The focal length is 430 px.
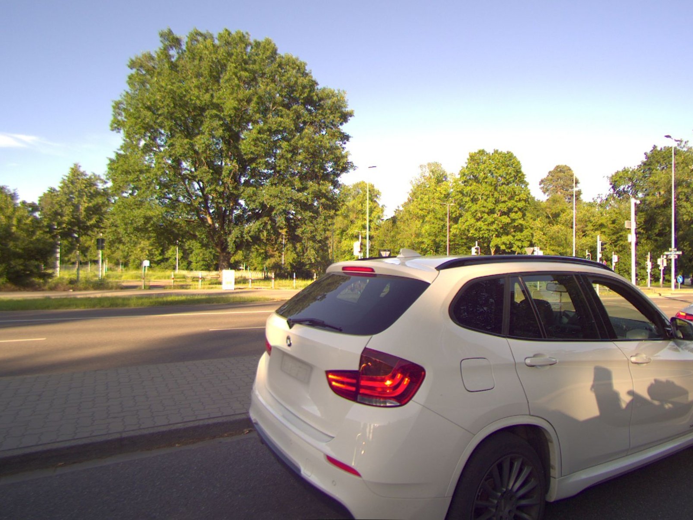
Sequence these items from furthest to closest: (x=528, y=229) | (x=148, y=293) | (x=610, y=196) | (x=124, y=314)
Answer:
1. (x=610, y=196)
2. (x=528, y=229)
3. (x=148, y=293)
4. (x=124, y=314)

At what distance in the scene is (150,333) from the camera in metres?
8.40

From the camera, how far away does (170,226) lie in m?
34.3

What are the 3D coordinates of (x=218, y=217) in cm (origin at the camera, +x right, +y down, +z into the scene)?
(-1063, -338, 3584)

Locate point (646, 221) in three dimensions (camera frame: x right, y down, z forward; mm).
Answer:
(50881, -6302, 71232)

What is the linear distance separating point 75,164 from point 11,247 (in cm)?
577

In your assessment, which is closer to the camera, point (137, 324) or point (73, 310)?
point (137, 324)

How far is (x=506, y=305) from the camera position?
94.4 inches

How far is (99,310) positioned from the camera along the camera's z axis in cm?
1268

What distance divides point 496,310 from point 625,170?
85042 millimetres

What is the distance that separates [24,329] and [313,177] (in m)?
29.7

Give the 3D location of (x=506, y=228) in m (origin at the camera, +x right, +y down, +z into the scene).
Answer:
(26.95, -5.14, 70.98)

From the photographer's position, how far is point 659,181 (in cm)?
5987

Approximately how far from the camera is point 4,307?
13.3 m

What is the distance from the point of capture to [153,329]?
8.85 metres

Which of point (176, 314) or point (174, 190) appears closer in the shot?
point (176, 314)

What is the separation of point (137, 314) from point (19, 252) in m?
14.2

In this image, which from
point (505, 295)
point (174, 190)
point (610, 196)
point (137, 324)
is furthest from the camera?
point (610, 196)

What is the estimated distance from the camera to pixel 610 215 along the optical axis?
2727 inches

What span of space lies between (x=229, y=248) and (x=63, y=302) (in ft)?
74.4

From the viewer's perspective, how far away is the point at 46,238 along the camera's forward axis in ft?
69.9

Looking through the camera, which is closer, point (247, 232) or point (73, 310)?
point (73, 310)

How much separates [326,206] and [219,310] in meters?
25.4
